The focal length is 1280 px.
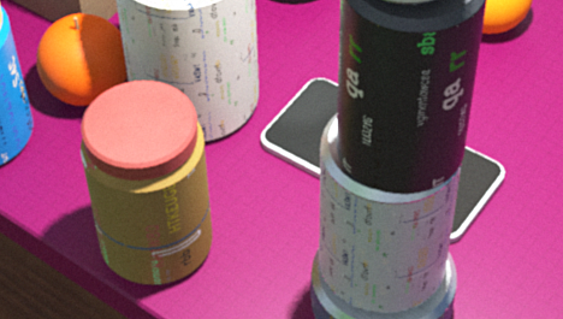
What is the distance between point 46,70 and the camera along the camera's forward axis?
856 mm

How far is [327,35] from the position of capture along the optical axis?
931 millimetres

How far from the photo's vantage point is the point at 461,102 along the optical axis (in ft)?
2.004

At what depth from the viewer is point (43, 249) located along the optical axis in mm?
826

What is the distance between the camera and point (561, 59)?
91.2 centimetres

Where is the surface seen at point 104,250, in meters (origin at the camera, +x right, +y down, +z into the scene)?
(-0.110, 0.057, 0.788)

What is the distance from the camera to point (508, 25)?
90.6 cm

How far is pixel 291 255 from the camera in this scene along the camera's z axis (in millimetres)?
807

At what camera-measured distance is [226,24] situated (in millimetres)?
789

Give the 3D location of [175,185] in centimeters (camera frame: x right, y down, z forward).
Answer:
(-6.0, 1.5, 72.2)
